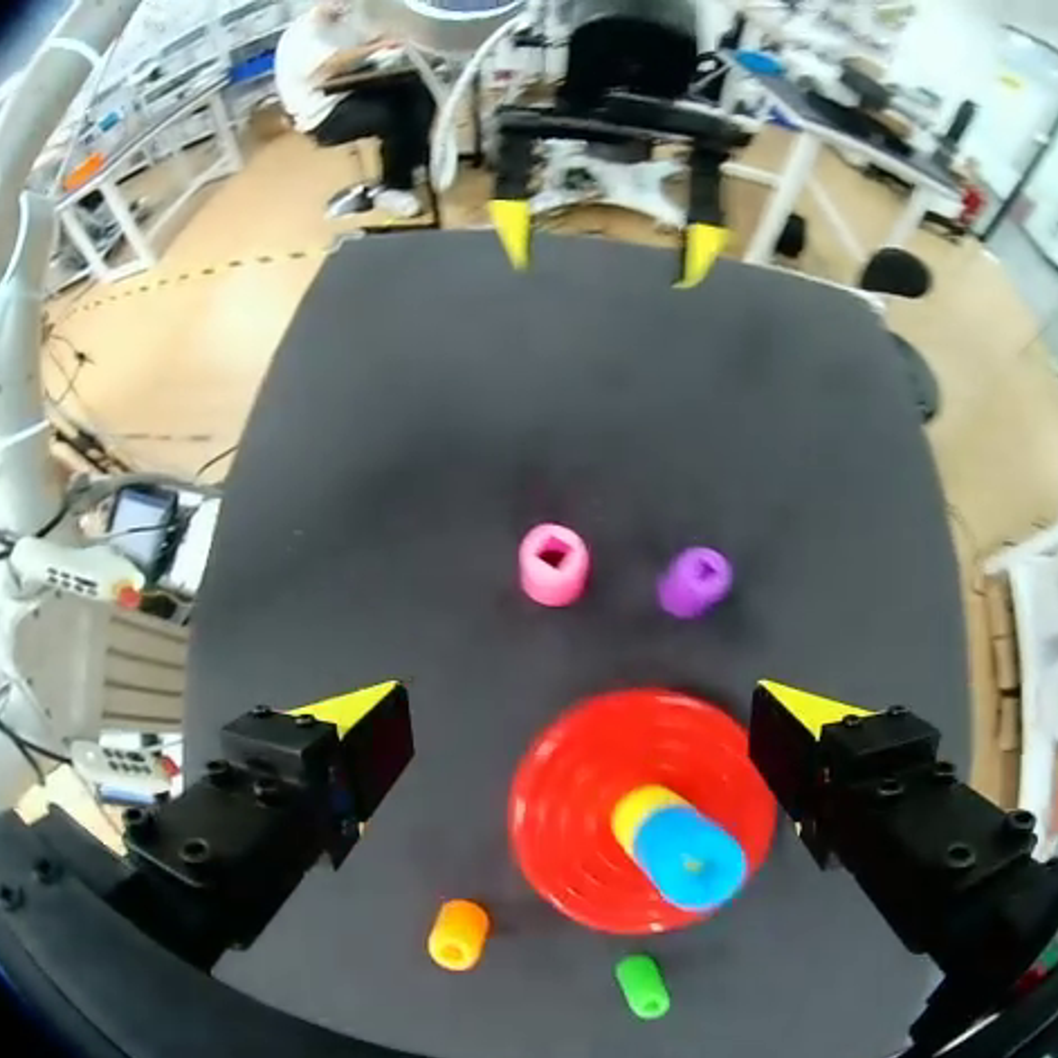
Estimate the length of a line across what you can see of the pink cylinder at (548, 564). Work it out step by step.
Actual size: about 3.9 cm
Edge pixels: (520, 564), (587, 564)
Size in pixels = 587 - 520 = 67 px
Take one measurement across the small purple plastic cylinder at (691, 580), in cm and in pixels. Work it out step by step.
Actual size: about 3.6 cm
Edge pixels: (673, 562), (714, 603)
Size in pixels = sqrt((714 - 673)^2 + (603 - 562)^2) = 58 px
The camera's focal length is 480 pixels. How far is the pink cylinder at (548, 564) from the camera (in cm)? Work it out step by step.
Distance from the camera = focal length * actual size / size in pixels = 480 * 3.9 / 67 = 27.9 cm
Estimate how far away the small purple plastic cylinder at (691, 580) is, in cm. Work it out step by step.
Distance from the camera = focal length * actual size / size in pixels = 480 * 3.6 / 58 = 29.8 cm
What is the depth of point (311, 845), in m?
0.05
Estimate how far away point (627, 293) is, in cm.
43.1
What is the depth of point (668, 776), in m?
0.26
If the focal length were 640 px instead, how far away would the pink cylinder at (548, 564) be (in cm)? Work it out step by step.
Distance from the camera = focal length * actual size / size in pixels = 640 * 3.9 / 67 = 37.3 cm
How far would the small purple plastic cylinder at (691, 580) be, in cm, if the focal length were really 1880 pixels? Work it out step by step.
Distance from the camera = focal length * actual size / size in pixels = 1880 * 3.6 / 58 = 116.7 cm
